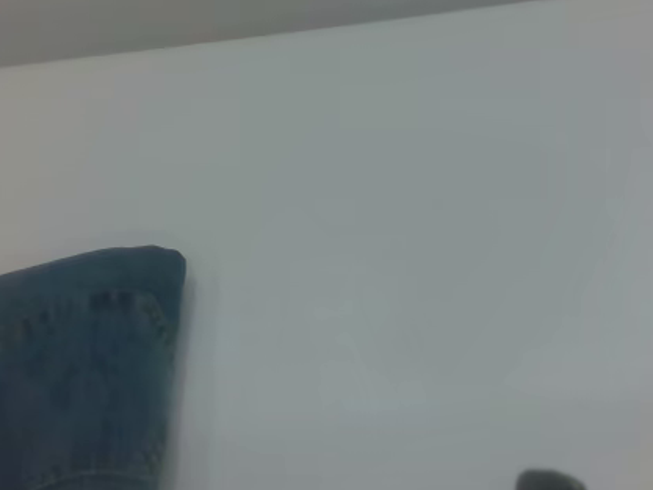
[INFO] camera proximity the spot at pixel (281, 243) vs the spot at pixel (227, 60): the spot at pixel (281, 243)
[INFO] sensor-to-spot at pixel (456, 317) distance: 0.533 m
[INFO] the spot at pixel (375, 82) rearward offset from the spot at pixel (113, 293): 0.120 m
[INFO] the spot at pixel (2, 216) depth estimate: 0.639 m
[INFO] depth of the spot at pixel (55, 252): 0.610 m
